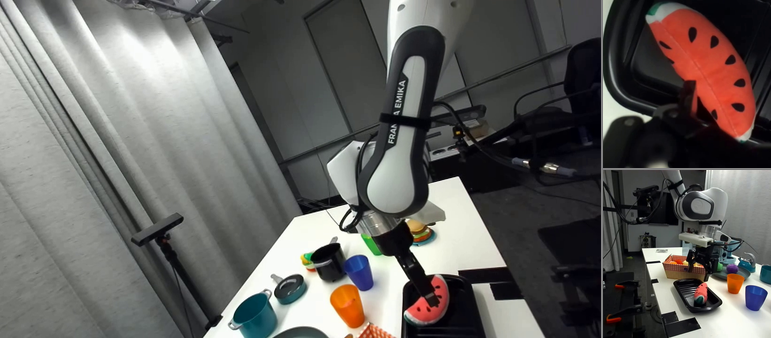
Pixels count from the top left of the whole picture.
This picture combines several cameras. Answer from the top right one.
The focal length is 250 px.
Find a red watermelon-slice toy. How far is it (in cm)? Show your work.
Location: (700, 62)
Edges: (660, 3), (754, 121)
Size in the image = sqrt((754 - 660)^2 + (121 - 3)^2) = 151 px
Real size ≈ 12.5 cm
Depth = focal length * real size / size in the image = 250 * 12.5 / 151 = 20.7 cm
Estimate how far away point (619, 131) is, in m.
0.102
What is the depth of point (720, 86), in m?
0.209
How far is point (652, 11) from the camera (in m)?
0.185
